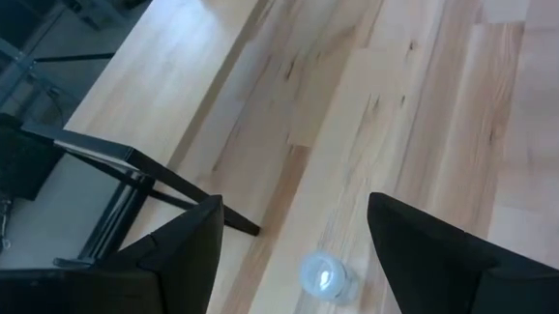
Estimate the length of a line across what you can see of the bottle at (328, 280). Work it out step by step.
Actual span ≈ 3.0 cm
Edge pixels: (323, 298), (336, 258)
Span in the image = sqrt((336 - 323)^2 + (298 - 258)^2) = 42 px
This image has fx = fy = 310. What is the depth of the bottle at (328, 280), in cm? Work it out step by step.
Distance = focal length * actual span / span in the image = 310 * 3.0 / 42 = 22.1 cm
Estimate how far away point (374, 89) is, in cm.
36.2
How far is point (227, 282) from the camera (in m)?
0.330
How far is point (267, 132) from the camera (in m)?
0.405
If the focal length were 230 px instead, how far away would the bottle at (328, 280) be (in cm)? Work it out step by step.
Distance = focal length * actual span / span in the image = 230 * 3.0 / 42 = 16.4 cm
